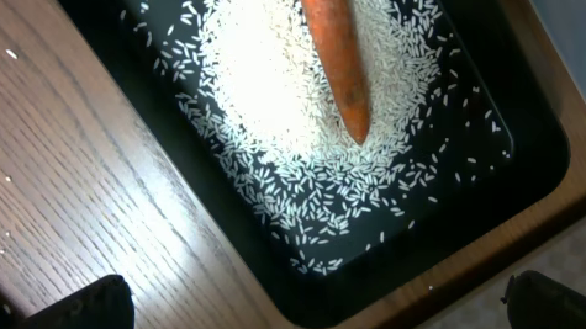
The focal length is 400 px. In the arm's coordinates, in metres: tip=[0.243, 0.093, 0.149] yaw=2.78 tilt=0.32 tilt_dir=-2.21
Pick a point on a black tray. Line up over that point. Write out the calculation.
Black tray: at (426, 242)
Spot straight below the gripper: (293, 171)
Offset right in the picture ~ 0.084 m
Offset up in the picture ~ -0.043 m
Picture right, in the arm's axes = (cos(yaw), sin(yaw)) = (cos(2.78), sin(2.78)) = (-0.935, 0.354)
Picture up, in the arm's axes = (-sin(yaw), cos(yaw)) = (-0.354, -0.935)
Move = offset right * picture right + offset up * picture up = 0.084 * (-0.935, 0.354) + (-0.043) * (-0.354, -0.935) = (-0.063, 0.070) m
Target = tip + move = (0.243, 0.093) + (-0.063, 0.070) = (0.180, 0.163) m
Length of the move = sqrt((-0.063)**2 + 0.070**2) = 0.094 m
Lined up to begin with (within 0.02 m)? 0.094 >= 0.02, so no
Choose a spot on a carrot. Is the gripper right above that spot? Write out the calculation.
Carrot: at (333, 31)
Spot straight below the gripper: (293, 171)
Offset right in the picture ~ 0.021 m
Offset up in the picture ~ 0.082 m
Picture right, in the arm's axes = (cos(yaw), sin(yaw)) = (cos(2.78), sin(2.78)) = (-0.935, 0.354)
Picture up, in the arm's axes = (-sin(yaw), cos(yaw)) = (-0.354, -0.935)
Move = offset right * picture right + offset up * picture up = 0.021 * (-0.935, 0.354) + 0.082 * (-0.354, -0.935) = (-0.049, -0.069) m
Target = tip + move = (0.243, 0.093) + (-0.049, -0.069) = (0.194, 0.024) m
Length of the move = sqrt((-0.049)**2 + (-0.069)**2) = 0.085 m
Lined up (within 0.02 m)? 0.085 >= 0.02, so no
